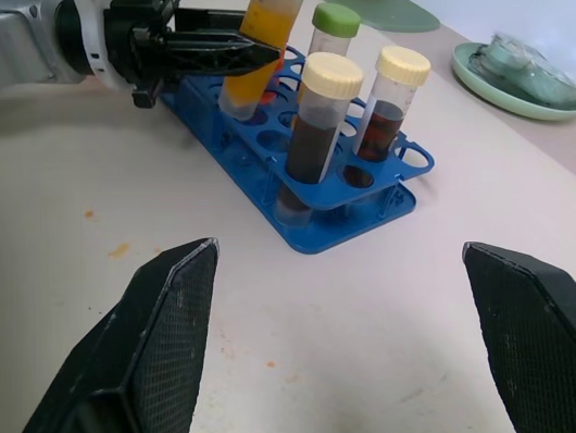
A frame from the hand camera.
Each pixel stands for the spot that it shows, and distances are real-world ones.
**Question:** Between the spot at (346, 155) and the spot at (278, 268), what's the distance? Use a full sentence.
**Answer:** The distance from the spot at (346, 155) to the spot at (278, 268) is 0.099 metres.

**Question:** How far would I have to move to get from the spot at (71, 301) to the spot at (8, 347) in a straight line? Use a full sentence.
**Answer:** distance from the spot at (71, 301) to the spot at (8, 347) is roughly 0.035 metres

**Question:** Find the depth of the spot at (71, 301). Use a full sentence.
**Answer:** The spot at (71, 301) is at a depth of 0.232 metres.

